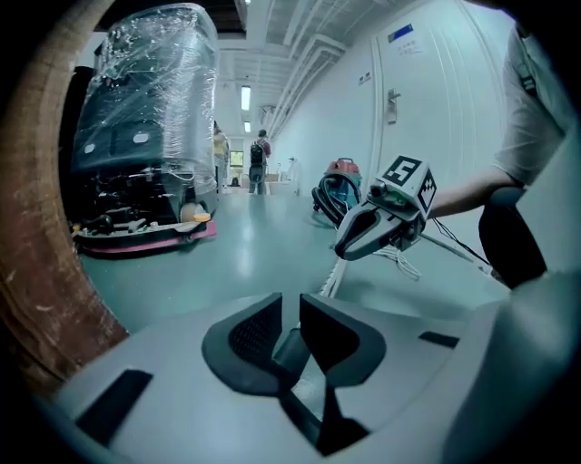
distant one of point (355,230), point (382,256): Point (382,256).
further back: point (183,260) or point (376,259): Point (376,259).
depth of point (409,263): 440 mm.
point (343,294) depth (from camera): 310 mm.
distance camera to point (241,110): 3328 mm.
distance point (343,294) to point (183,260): 481 mm.
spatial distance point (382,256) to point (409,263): 122 mm.
